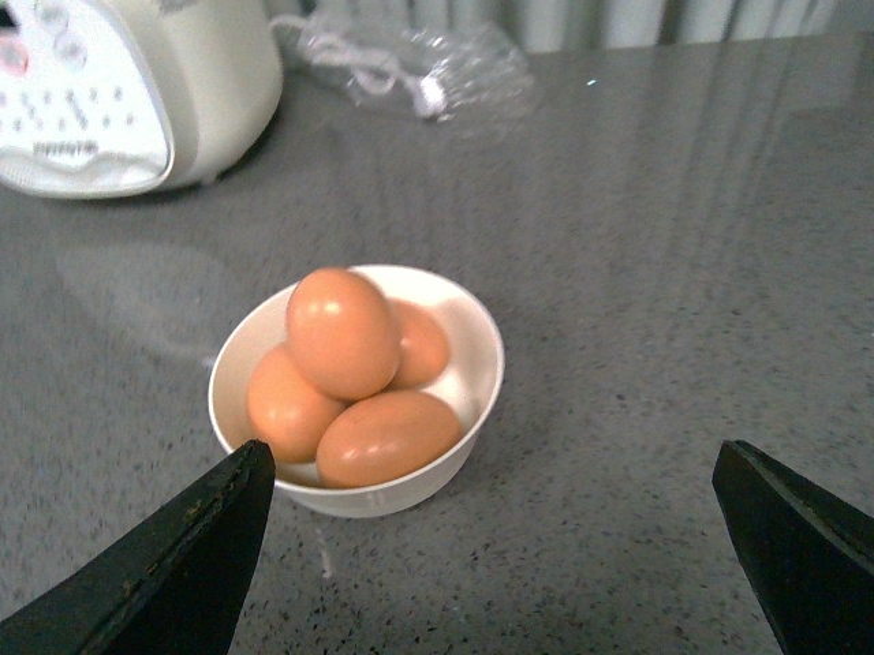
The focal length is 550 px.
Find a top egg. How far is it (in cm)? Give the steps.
Position in the image: (342, 321)
Edges: (318, 271), (368, 395)
Apparent size = √((368 - 318)² + (395 - 271)²) = 134 px
Real size ≈ 5.0 cm
Depth = focal length · real size / apparent size = 550 · 5.0 / 134 = 20.5 cm
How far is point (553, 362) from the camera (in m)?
0.27
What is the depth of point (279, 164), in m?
0.43
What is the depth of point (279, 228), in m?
0.37
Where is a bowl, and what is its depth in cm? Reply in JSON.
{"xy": [469, 385], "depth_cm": 24.1}
